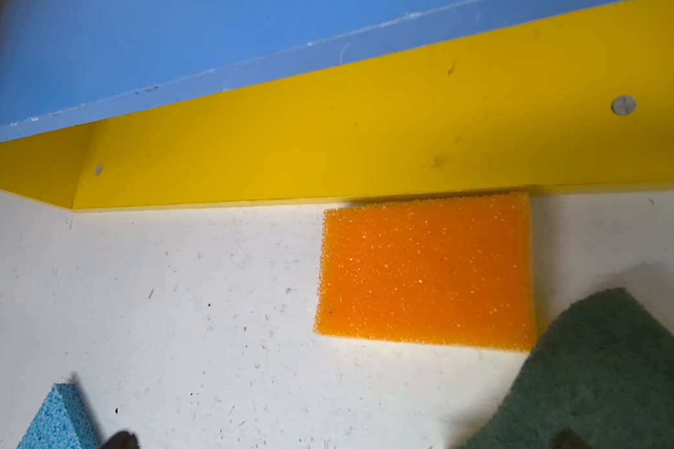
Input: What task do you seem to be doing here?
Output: Probably picking up or sorting sponges
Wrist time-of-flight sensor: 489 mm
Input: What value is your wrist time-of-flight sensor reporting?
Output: 489 mm
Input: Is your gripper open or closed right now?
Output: Open
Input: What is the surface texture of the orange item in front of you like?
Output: Porous and spongy
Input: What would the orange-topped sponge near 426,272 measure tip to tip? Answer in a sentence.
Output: In the real world, the longest dimension of the orange-topped sponge near 426,272 is about 11 centimeters.
